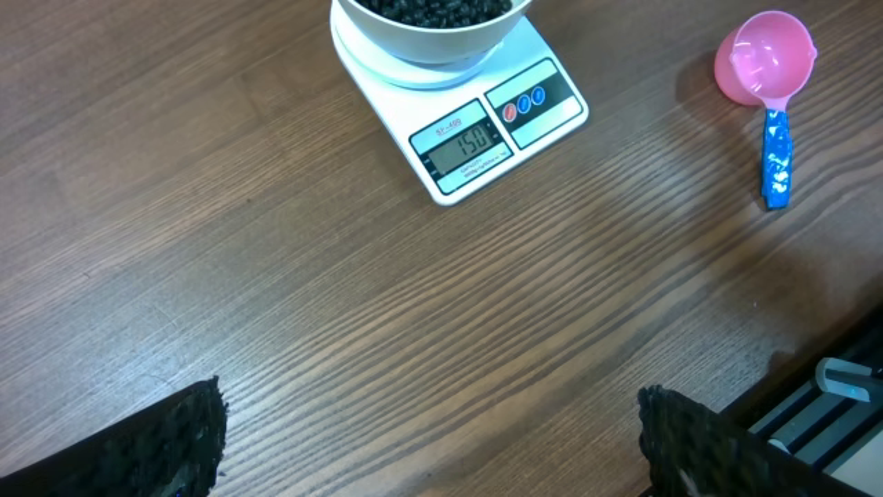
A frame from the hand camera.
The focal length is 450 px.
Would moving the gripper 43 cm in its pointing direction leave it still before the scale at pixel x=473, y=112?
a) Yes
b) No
b
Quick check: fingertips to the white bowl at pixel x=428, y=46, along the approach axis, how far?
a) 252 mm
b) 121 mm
a
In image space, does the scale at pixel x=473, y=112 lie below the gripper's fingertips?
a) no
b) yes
a
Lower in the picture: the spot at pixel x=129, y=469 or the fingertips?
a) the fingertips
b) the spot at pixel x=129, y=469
b
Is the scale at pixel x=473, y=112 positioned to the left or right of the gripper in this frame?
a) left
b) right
b
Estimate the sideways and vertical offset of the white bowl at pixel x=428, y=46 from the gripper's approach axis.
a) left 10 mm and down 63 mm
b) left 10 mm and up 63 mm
b
